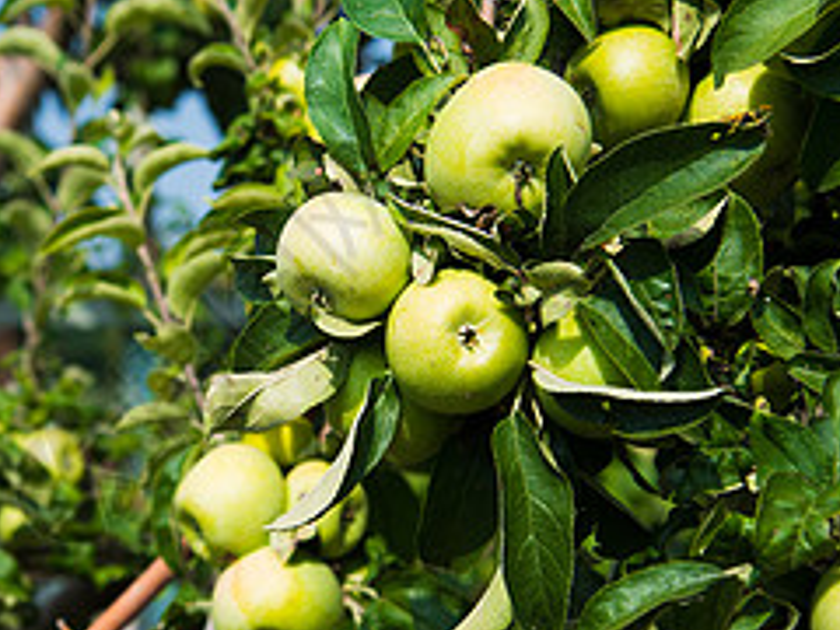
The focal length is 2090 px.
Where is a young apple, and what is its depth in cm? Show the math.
Position in the image: (505, 138)
Endpoints: (428, 187), (575, 92)
Apparent size = sqrt((575 - 428)^2 + (187 - 92)^2) = 175 px
Physical size: about 7.2 cm
Depth = focal length * physical size / apparent size = 2090 * 7.2 / 175 = 86.0 cm
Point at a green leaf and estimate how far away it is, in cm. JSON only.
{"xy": [533, 526], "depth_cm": 85.0}
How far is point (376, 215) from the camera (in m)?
0.89
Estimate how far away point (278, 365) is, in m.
0.96
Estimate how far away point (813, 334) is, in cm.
91.0
